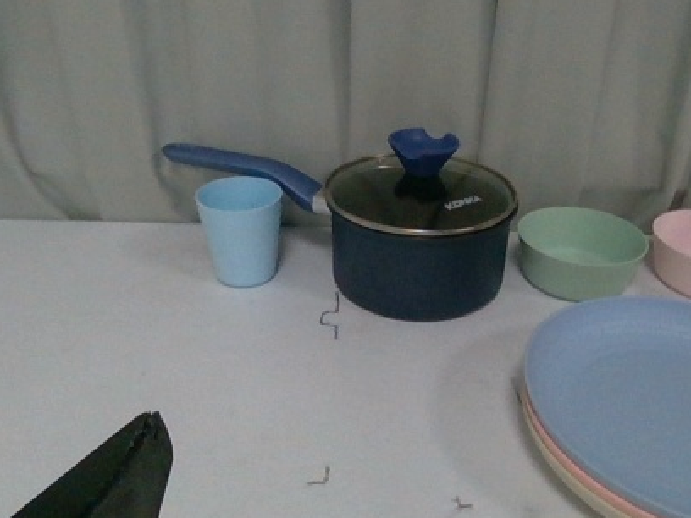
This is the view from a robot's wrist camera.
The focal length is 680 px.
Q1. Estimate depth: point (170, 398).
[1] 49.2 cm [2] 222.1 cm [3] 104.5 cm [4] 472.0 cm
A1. 1

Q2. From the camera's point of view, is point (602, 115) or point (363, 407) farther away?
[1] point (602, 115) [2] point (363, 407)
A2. 1

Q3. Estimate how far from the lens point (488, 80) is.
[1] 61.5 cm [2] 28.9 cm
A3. 1

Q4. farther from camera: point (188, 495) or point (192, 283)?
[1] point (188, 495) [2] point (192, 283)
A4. 2

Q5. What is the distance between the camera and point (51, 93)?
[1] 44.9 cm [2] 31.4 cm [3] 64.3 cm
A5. 3

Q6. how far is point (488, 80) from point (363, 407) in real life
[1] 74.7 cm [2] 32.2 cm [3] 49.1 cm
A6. 2

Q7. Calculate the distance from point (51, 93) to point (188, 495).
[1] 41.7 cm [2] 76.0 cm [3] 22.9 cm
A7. 1

